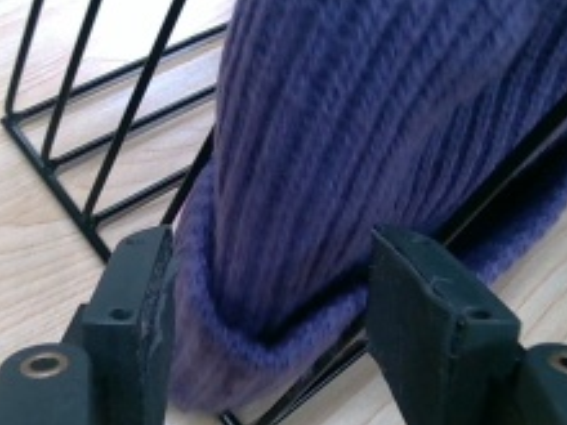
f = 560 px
> Tell me the distance between point (393, 349) and point (300, 227). Use cm.
about 3.3 cm
> checking depth order, point (300, 227) or point (416, 343) nearer the camera?
point (416, 343)
> Which object lies further away from the lens, point (393, 349) or point (171, 158)?
point (171, 158)
> What depth would a depth sensor at the camera report for point (436, 385) in cm?
about 7.8 cm
> Give me the depth of point (444, 343). Use cm.
about 7.6 cm
> For this image, determine the depth of point (114, 217). Use cm.
about 20.4 cm
